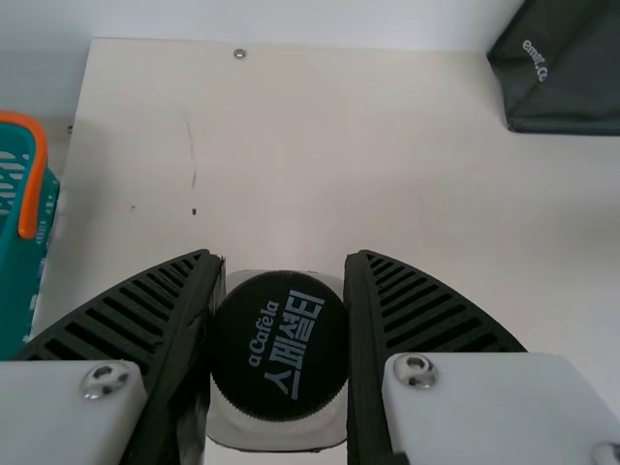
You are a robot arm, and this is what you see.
- Guess how far pixel <6, 304> is from the lens. Use m.
- Pixel <6, 304> sits about 0.275 m away.
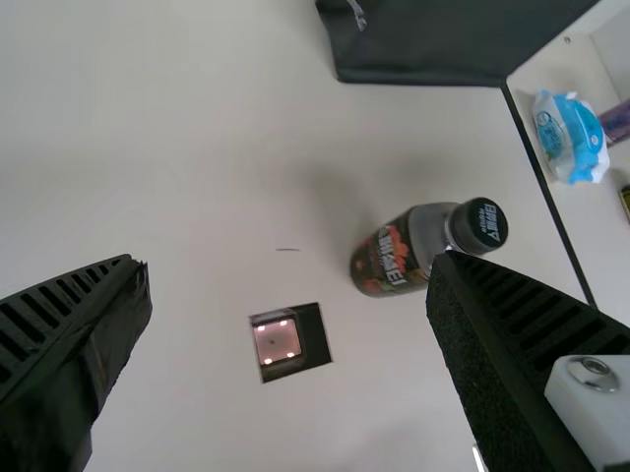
- Guess how far pixel <199, 335> is from the lens. Use m.
- Pixel <199, 335> sits about 0.332 m away.
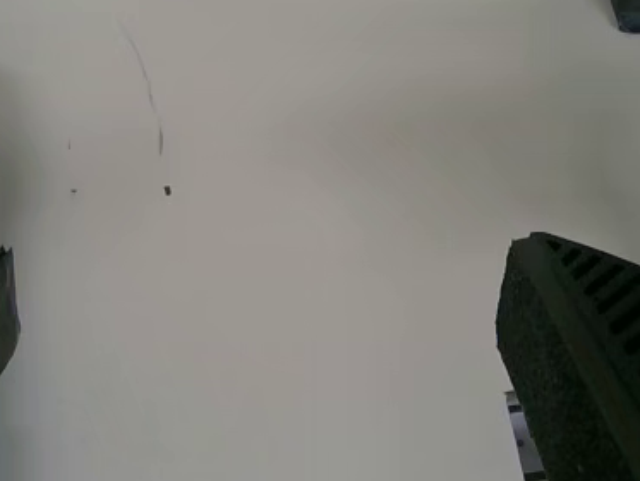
- Guess how far pixel <79, 304> is from the lens. Use m.
- Pixel <79, 304> sits about 0.392 m away.
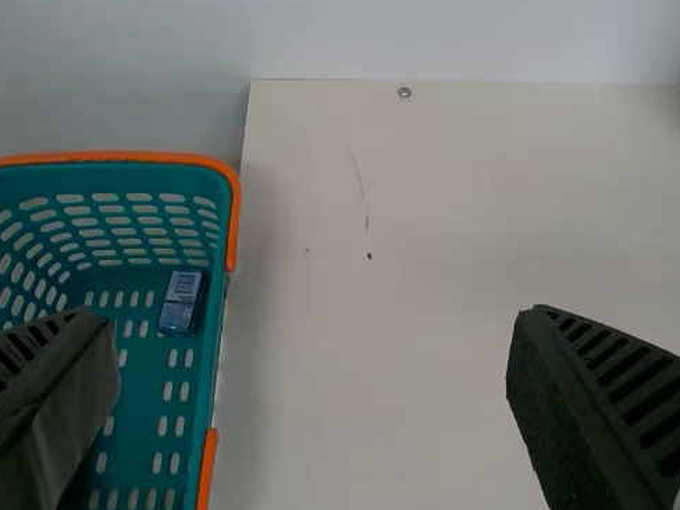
- Guess how far pixel <638, 159> is from the lens. Use m.
- Pixel <638, 159> sits about 0.560 m away.
